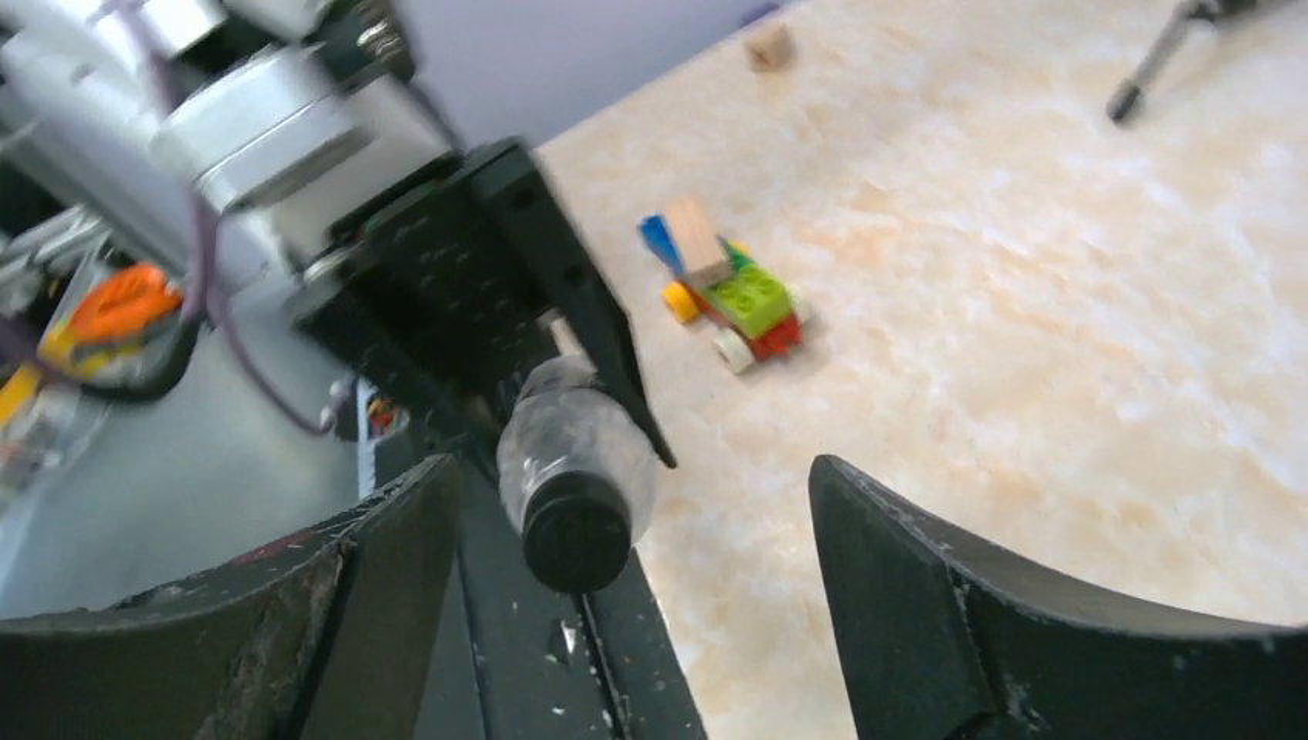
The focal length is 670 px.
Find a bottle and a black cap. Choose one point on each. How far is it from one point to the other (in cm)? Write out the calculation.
Bottle: at (574, 455), depth: about 20.0 cm
Black cap: at (579, 515), depth: about 17.4 cm
Offset in the image plane: about 1.3 cm
Depth offset = 20.0 - 17.4 = 2.6 cm
Straight-line distance = sqrt(offset in the image plane^2 + depth offset^2) = sqrt(1.3^2 + 2.6^2) = 2.9 cm
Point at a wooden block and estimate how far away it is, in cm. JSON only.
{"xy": [693, 232], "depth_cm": 40.2}
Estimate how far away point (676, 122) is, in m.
0.617
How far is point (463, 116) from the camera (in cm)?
70.7
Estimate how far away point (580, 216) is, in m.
0.581
